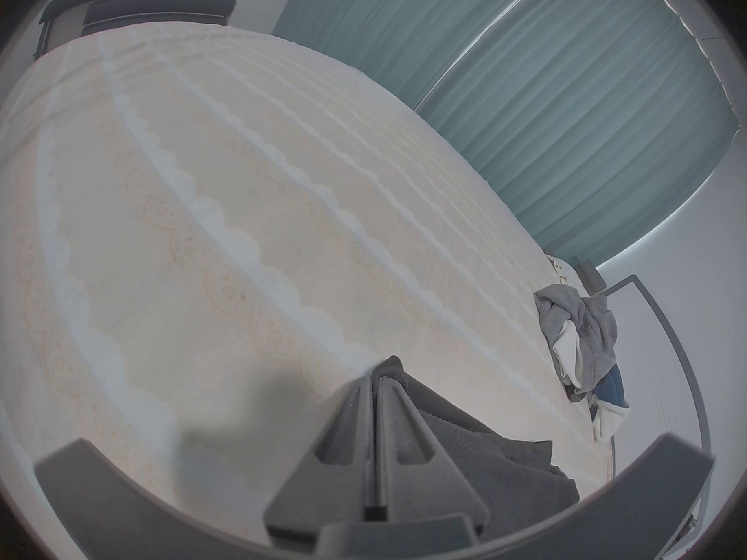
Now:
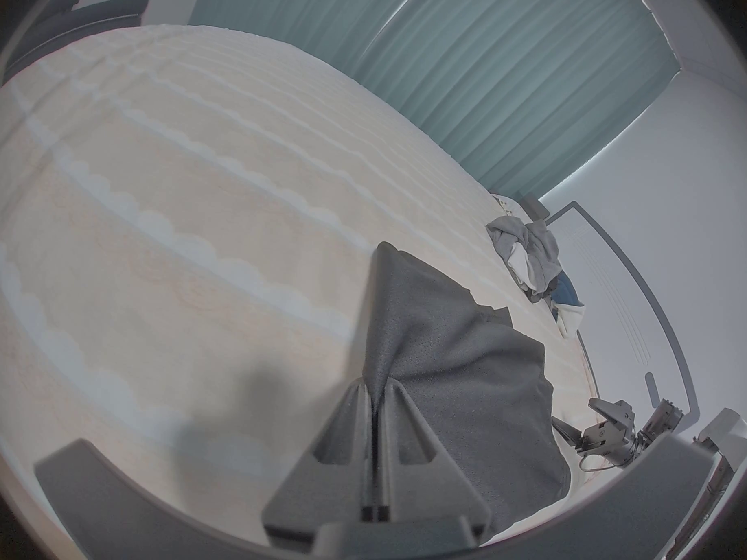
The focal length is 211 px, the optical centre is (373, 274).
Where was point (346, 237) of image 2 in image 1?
[254, 284]
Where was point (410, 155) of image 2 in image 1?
[455, 192]
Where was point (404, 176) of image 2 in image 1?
[433, 211]
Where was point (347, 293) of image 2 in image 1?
[193, 384]
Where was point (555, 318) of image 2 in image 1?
[592, 417]
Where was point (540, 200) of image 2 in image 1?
[598, 268]
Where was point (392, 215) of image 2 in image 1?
[379, 261]
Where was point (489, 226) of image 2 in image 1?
[538, 295]
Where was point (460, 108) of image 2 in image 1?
[523, 157]
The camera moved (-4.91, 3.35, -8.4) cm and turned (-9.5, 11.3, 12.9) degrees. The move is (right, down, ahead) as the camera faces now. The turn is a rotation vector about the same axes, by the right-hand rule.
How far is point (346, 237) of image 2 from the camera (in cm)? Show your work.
In image 1: (254, 284)
Lens distortion: too large to triangulate
Depth by eye ~ 16.2 cm
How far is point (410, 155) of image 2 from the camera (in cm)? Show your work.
In image 1: (455, 192)
Lens distortion: too large to triangulate
Depth by eye ~ 45.2 cm
